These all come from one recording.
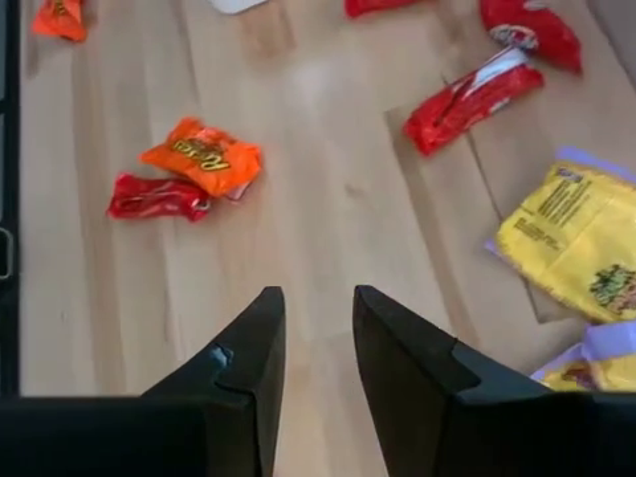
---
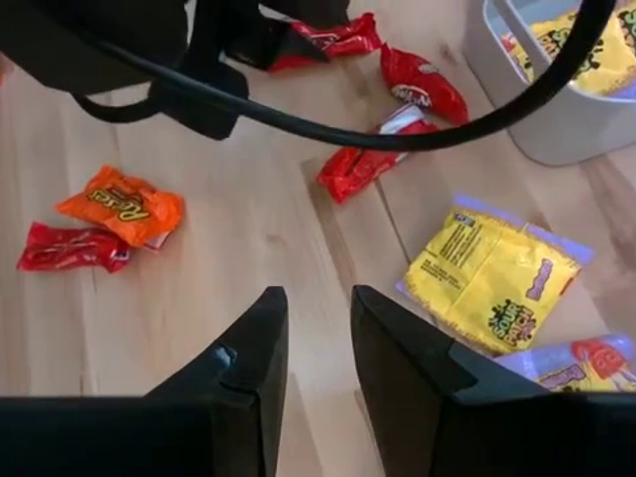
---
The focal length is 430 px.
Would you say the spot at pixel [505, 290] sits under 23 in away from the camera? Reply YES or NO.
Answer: YES.
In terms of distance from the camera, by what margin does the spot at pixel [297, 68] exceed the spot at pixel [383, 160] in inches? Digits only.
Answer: 1.8
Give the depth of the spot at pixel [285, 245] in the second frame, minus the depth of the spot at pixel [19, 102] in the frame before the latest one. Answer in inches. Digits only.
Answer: -4.2
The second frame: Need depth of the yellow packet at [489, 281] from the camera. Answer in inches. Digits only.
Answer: 9.8
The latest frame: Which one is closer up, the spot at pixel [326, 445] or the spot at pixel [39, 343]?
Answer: spot at pixel [326, 445]
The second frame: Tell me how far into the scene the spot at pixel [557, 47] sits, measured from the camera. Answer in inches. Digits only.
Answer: 10.9
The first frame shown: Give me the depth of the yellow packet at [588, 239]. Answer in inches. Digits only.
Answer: 9.0
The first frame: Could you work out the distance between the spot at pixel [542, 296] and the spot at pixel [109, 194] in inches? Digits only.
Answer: 12.3
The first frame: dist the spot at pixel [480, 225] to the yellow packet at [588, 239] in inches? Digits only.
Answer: 2.1
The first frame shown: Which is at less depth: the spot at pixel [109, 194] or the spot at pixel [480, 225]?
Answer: spot at pixel [480, 225]
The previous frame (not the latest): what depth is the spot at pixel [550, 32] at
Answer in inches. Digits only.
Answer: 9.9
